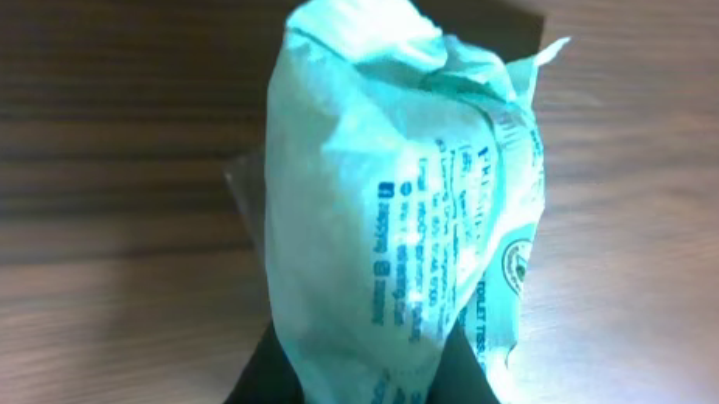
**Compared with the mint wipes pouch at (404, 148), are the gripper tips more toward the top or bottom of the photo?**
bottom

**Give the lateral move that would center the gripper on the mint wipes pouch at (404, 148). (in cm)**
right by 0.7

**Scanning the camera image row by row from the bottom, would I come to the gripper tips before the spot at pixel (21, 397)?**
no

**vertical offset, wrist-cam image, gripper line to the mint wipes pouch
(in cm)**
up by 4.4

